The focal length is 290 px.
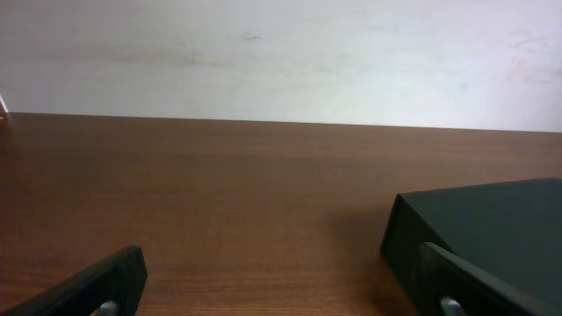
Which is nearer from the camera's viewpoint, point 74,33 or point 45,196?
point 45,196

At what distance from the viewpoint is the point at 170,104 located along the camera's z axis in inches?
23.61

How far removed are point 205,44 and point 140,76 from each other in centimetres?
15.2

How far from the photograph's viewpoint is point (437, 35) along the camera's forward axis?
549 millimetres

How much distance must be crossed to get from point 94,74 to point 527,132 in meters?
0.945

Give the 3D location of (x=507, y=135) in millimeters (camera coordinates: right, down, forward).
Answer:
(495, -50, 620)

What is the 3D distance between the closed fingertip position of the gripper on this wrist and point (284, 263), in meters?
0.218

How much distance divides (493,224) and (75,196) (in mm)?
477

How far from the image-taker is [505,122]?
2.104ft

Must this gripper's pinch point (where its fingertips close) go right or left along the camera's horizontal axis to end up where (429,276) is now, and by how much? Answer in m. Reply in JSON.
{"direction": "right", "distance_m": 0.046}

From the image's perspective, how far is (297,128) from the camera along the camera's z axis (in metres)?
0.599

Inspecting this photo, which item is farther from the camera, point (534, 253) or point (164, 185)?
point (164, 185)

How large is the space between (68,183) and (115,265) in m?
0.405

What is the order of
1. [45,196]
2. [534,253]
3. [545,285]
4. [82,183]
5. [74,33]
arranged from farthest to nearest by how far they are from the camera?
[74,33] → [82,183] → [45,196] → [534,253] → [545,285]

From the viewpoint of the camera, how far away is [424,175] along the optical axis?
18.28 inches

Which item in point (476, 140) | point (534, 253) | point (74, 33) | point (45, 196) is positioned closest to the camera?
point (534, 253)

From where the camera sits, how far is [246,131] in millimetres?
574

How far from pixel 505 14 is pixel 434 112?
0.213 metres

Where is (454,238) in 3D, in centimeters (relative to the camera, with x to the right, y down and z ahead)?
(14.1, 6.5, 23.0)

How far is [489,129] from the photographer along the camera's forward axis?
646 mm

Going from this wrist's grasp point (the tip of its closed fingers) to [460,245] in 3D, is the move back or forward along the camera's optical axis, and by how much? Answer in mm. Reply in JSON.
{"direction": "forward", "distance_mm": 129}

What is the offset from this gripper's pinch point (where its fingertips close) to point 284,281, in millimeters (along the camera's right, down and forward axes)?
(4, 87, 185)

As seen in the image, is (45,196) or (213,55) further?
(213,55)

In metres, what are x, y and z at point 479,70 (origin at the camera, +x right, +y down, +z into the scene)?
(0.409, -0.182, 0.584)

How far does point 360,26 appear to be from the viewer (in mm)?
539

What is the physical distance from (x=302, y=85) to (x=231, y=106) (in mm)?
157

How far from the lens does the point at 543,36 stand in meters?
0.553
